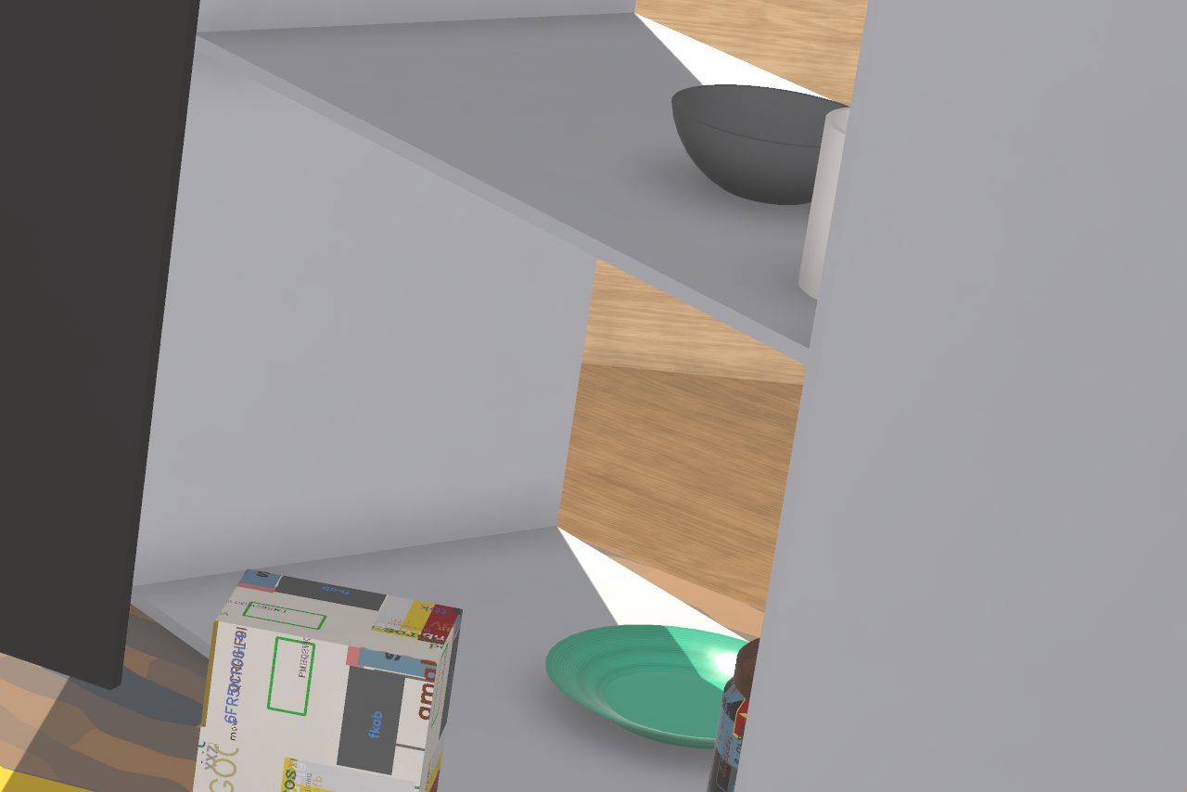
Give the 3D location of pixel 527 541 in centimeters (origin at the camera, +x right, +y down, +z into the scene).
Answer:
(-3.9, 8.5, 238.9)

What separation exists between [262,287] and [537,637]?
0.244 metres

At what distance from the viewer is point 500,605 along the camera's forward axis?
7.510ft

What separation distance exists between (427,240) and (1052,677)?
0.509 metres

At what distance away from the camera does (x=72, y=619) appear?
1846 millimetres

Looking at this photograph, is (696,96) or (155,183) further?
(696,96)

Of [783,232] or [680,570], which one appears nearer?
[783,232]

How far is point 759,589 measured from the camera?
4.578 meters

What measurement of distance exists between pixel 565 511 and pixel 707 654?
2490 millimetres

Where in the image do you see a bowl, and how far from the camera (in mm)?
(754, 138), 1948 mm

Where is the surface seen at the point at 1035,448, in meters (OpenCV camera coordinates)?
(0.202, 0.024, 1.880)

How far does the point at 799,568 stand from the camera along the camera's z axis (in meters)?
1.810

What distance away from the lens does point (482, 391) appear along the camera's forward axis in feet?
7.701

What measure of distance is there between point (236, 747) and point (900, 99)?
1.326 ft

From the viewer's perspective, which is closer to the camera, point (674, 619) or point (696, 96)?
point (696, 96)

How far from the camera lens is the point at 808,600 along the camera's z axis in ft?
5.972

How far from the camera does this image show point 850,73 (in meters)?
5.151

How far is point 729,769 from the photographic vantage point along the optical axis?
194.9 centimetres
